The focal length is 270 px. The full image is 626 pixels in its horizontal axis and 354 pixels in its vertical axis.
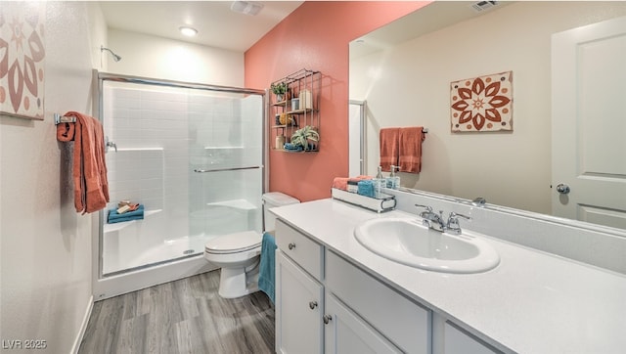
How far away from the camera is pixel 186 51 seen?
3.31 metres

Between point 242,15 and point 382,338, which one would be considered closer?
point 382,338

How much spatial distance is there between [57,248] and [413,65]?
6.30ft

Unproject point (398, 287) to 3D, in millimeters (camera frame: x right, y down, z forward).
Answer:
(229, 295, 731)

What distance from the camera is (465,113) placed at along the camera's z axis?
3.97ft

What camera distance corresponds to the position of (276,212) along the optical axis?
149cm

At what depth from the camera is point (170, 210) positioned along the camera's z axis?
299 cm

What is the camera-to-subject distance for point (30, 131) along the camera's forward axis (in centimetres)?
96

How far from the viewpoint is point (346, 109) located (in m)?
1.89

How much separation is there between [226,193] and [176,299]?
47.1 inches

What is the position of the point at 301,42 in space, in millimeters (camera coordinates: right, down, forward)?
(-97, -1163, 2361)

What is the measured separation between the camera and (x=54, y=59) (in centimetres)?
118

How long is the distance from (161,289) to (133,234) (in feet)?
2.40

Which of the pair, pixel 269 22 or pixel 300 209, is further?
pixel 269 22

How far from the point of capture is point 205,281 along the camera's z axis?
2.44m

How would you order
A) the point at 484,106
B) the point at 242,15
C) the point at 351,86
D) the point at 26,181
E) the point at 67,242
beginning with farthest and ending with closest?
the point at 242,15 → the point at 351,86 → the point at 67,242 → the point at 484,106 → the point at 26,181

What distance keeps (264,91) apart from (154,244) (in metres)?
1.99

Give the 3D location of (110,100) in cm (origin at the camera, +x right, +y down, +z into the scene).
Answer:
(-205, -78, 276)

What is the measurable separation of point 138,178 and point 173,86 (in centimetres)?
110

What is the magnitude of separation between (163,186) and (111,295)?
1174 millimetres

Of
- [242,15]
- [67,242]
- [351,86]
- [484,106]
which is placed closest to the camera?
[484,106]

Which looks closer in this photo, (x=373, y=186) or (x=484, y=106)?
(x=484, y=106)

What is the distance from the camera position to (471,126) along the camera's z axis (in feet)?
3.91
